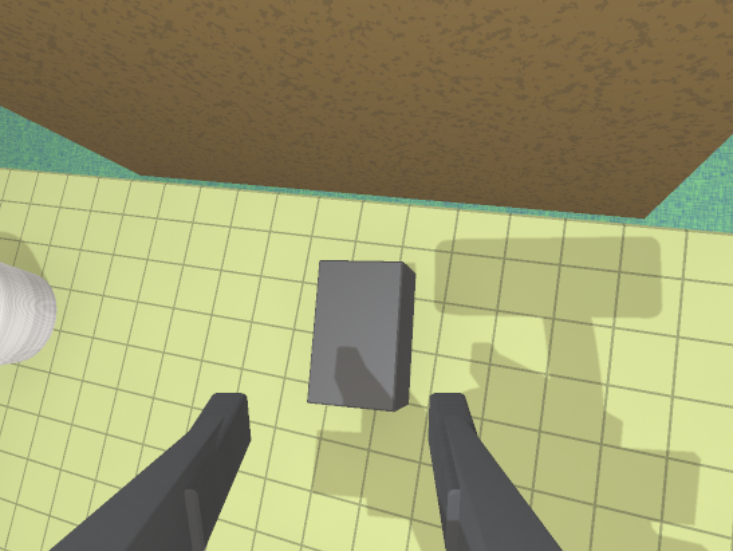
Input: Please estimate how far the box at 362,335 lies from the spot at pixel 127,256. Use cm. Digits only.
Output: 17.7
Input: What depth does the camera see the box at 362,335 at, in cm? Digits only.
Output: 21.2
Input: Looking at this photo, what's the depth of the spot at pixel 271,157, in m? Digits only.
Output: 0.920
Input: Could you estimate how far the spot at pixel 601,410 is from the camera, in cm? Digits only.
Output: 21.1
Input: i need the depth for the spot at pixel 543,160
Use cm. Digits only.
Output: 71.0
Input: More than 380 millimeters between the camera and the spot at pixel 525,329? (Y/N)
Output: N.
